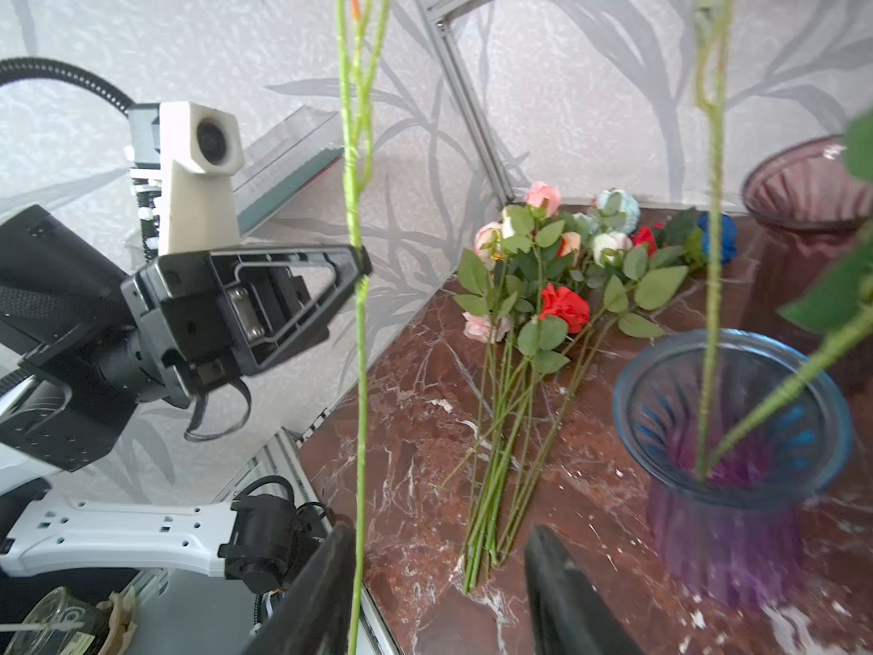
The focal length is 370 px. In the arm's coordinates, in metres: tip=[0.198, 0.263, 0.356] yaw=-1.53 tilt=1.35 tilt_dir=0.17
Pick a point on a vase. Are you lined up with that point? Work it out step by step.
Vase: at (793, 453)
Going straight down, the gripper lands: below the picture
Error right in the picture ≈ 0.129 m
Error up in the picture ≈ 0.064 m
Picture right, in the arm's axes = (cos(yaw), sin(yaw)) = (cos(-1.53), sin(-1.53)) = (0.041, -0.999)
Picture up, in the arm's axes = (-sin(yaw), cos(yaw)) = (0.999, 0.041)
Move = error right · picture right + error up · picture up = 0.129 · (0.041, -0.999) + 0.064 · (0.999, 0.041) = (0.069, -0.126) m
Goal = tip + move = (0.198, 0.263) + (0.069, -0.126) = (0.267, 0.137) m
Length of the move = √(0.069² + (-0.126)²) = 0.144 m
Lined up (within 0.02 m)? 0.144 ≥ 0.02, so no
